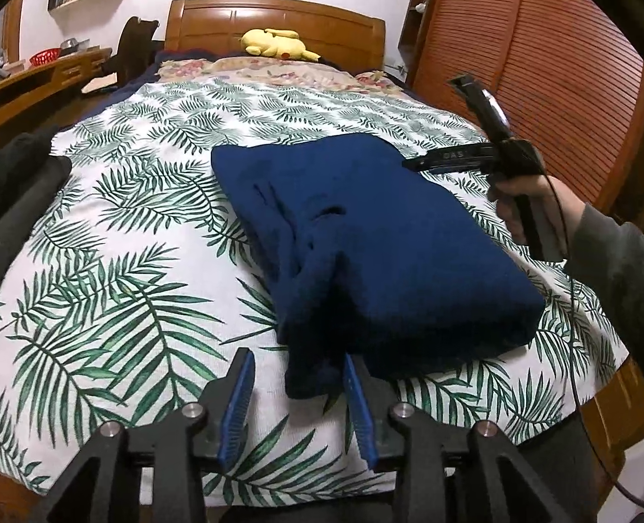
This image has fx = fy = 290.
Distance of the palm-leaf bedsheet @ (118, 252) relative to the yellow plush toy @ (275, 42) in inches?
65.7 inches
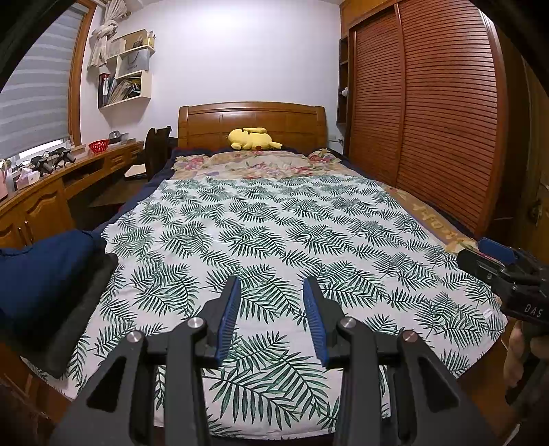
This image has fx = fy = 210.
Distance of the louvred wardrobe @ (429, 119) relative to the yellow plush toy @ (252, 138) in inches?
53.9 inches
